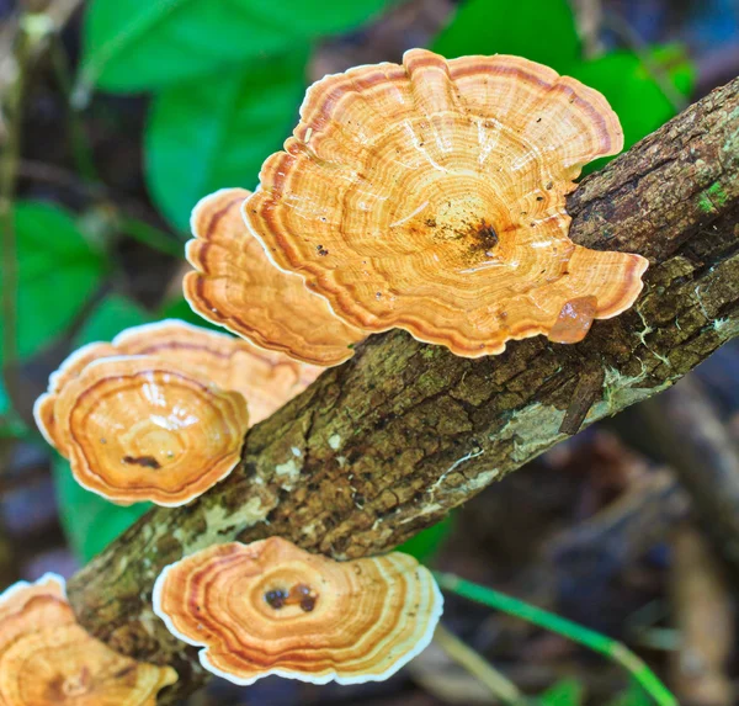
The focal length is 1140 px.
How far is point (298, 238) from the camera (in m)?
0.214
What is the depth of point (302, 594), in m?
0.250
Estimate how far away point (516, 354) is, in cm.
22.2
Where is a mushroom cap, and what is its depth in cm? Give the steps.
Position in the image: (442, 201)
Edges: (261, 182), (646, 260)
Size in pixels = sqrt((646 - 261)^2 + (260 - 182)^2) = 393 px
Real size ≈ 7.5 cm
Depth = focal length * real size / size in pixels = 1140 * 7.5 / 393 = 21.8 cm
